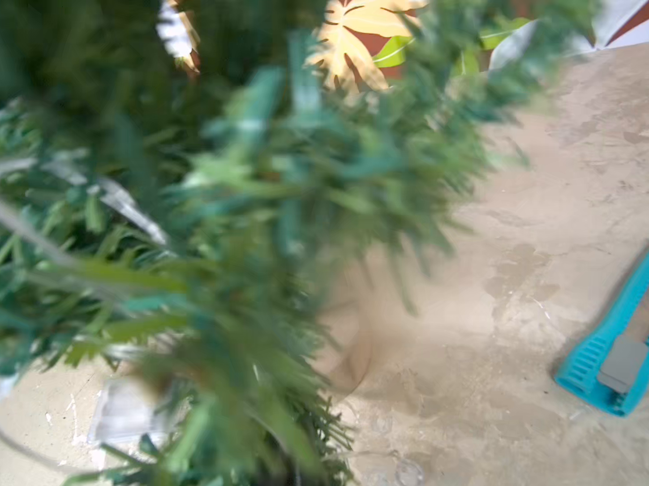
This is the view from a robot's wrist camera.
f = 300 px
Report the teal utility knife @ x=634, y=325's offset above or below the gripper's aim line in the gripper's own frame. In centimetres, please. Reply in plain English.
It's 3.0 cm down in the gripper's frame.
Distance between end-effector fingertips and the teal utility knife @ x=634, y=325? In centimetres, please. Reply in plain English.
About 24.6 cm.
